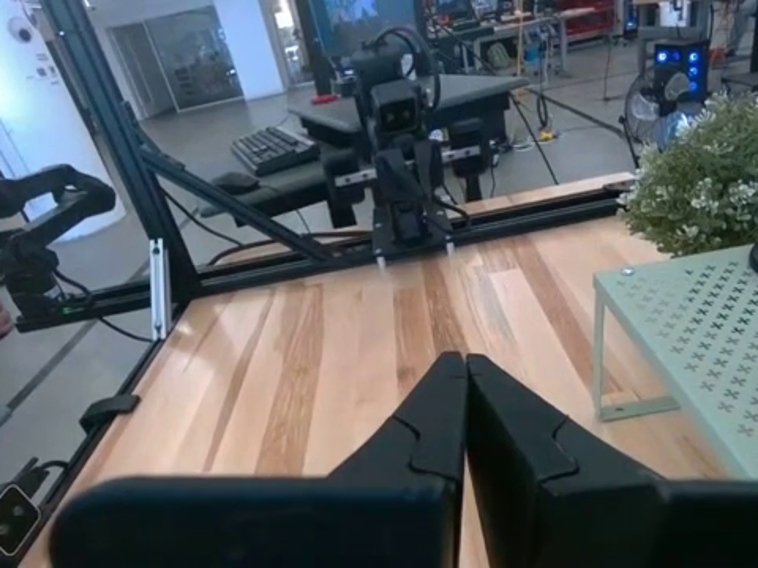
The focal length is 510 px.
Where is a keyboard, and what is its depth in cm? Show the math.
Position in the image: (272, 150)
Opposite edges: (238, 161), (305, 138)
Span in pixels = sqrt((305 - 238)^2 + (161 - 138)^2) = 71 px
True span: about 16.1 cm
Depth = focal length * true span / span in pixels = 510 * 16.1 / 71 = 115.6 cm
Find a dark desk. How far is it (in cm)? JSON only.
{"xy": [487, 92], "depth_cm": 112.4}
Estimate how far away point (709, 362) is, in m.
0.272
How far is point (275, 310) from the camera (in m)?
0.700
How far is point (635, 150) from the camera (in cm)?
325.5
